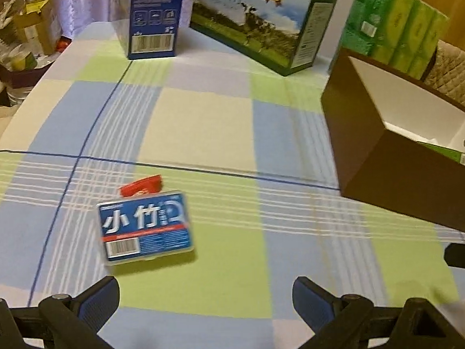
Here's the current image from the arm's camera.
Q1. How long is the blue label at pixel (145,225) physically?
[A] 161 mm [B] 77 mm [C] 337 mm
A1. [B] 77 mm

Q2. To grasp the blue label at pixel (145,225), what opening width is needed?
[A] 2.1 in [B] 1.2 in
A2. [A] 2.1 in

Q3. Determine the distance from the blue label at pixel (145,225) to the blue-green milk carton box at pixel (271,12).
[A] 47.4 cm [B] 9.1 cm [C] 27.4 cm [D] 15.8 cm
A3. [A] 47.4 cm

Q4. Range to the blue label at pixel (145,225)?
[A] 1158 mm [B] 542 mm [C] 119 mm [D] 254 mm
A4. [D] 254 mm

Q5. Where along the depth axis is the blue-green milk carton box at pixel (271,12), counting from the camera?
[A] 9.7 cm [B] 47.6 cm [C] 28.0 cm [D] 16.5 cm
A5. [B] 47.6 cm

